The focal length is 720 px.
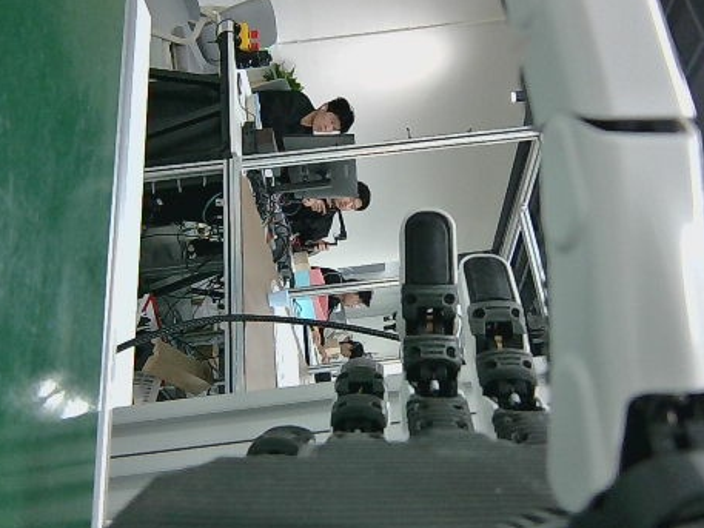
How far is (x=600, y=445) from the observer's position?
0.099 metres

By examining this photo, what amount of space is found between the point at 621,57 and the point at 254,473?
9.1 centimetres

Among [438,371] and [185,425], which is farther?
[185,425]

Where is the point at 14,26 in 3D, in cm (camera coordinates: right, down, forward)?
(-11.6, -8.2, 24.5)

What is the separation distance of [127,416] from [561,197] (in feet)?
1.238

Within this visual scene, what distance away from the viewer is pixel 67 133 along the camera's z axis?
0.941 feet

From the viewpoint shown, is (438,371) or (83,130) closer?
(438,371)

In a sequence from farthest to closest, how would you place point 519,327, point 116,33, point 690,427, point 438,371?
1. point 116,33
2. point 519,327
3. point 438,371
4. point 690,427

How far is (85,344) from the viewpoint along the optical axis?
285 mm

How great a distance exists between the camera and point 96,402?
29.2 centimetres

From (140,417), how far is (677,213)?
385mm

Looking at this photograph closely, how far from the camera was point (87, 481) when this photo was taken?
274 millimetres

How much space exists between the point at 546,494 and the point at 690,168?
0.054 metres

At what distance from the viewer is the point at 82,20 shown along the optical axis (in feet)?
1.049

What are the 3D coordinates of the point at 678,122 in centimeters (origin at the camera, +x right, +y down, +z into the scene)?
(4.9, -2.1, 10.5)

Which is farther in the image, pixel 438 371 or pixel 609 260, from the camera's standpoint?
pixel 438 371

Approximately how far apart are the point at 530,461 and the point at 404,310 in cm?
11.6

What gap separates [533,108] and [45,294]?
0.601 feet

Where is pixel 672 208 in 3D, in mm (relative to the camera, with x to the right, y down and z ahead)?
(46, -8, 102)

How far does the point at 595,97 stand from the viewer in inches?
4.27

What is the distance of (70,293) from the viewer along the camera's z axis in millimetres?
273

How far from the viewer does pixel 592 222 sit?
0.342 feet

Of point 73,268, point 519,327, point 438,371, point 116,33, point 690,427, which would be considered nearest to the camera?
point 690,427
